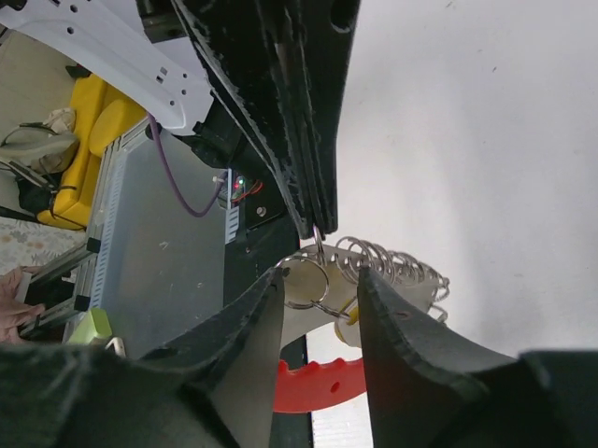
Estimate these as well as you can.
<question>Guess how far the spot at pixel (353, 327) is from the lens.
A: 17 cm
B: 113 cm
C: 32 cm
D: 60 cm</question>
<answer>A</answer>
<question>Determine whether the spot at pixel (337, 171) is located at a distance greater than 40 cm from the camera.
A: Yes
B: No</question>
<answer>A</answer>
<question>From the camera, how far is the spot at pixel (283, 76)?
A: 2 cm
B: 1 cm
C: 12 cm
D: 5 cm</question>
<answer>C</answer>
<question>Let me check the distance from the spot at pixel (353, 327) to the spot at pixel (121, 202).
A: 81 cm
B: 122 cm</question>
<answer>A</answer>
<question>Judging from the image, how far is the spot at pixel (421, 254) from the spot at pixel (305, 264)?
A: 27 cm
B: 16 cm</question>
<answer>A</answer>
<question>How far into the scene is the spot at pixel (121, 202), counting from the camera?
A: 87 cm
B: 46 cm
C: 314 cm
D: 166 cm</question>
<answer>A</answer>
<question>How distant is the spot at pixel (337, 171) from the spot at pixel (130, 349)?
A: 44 cm
B: 21 cm</question>
<answer>A</answer>
<question>What distance separates the spot at pixel (421, 254) from the camera?
A: 20 cm
B: 10 cm
C: 40 cm</question>
<answer>C</answer>
